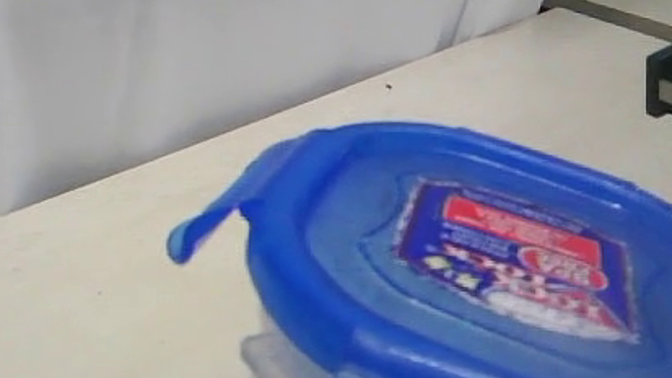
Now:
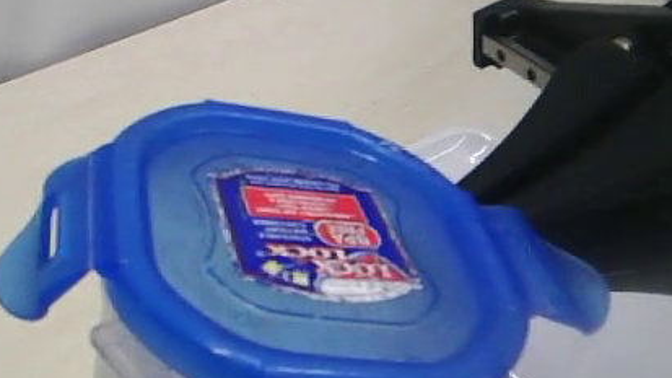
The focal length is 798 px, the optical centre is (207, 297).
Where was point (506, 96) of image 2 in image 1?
[637, 177]
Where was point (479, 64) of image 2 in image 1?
[654, 113]
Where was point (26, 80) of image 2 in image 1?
[137, 171]
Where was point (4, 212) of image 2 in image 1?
[117, 297]
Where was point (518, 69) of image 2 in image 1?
out of view
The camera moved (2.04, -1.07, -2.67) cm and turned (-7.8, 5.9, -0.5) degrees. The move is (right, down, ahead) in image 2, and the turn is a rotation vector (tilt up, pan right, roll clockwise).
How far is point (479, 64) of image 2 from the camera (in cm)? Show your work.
Match in image 1: (654, 113)
Lens distortion: small
With the camera's turn undone = (654, 113) rotated by (7.8, -5.9, 0.5) degrees = (569, 10)
Parallax in x = 569 - 479 = 90 px
Pixels from centre = 569 - 207 = 362 px
Depth = (focal length × move right - pixels from centre × move ahead) / parallax = (798 × 2.04 - 362 × (-2.67)) / 90 = (1627.92 - (-966.54)) / 90 = 2594.46 / 90 = 28.8 cm
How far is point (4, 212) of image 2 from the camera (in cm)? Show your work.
Match in image 1: (117, 297)
Lens distortion: small
With the camera's turn undone = (117, 297) rotated by (7.8, -5.9, 0.5) degrees = (32, 185)
Parallax in x = 32 - 4 = 28 px
Pixels from centre = 32 - 207 = -175 px
Depth = (focal length × move right - pixels from centre × move ahead) / parallax = (798 × 2.04 - (-175) × (-2.67)) / 28 = (1627.92 - 467.25) / 28 = 1160.67 / 28 = 41.5 cm
